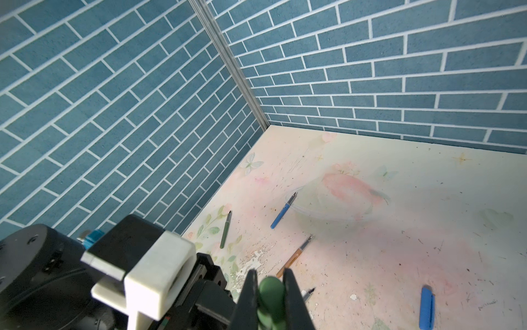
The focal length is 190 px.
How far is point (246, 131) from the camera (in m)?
0.86
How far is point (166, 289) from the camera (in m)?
0.09
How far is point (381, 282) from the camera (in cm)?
35.5
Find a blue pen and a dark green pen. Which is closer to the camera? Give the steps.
Blue pen: pixel (289, 202), depth ≈ 55.7 cm
Dark green pen: pixel (229, 216), depth ≈ 63.8 cm
Compare the depths: 55.7 < 63.8
Answer: blue pen
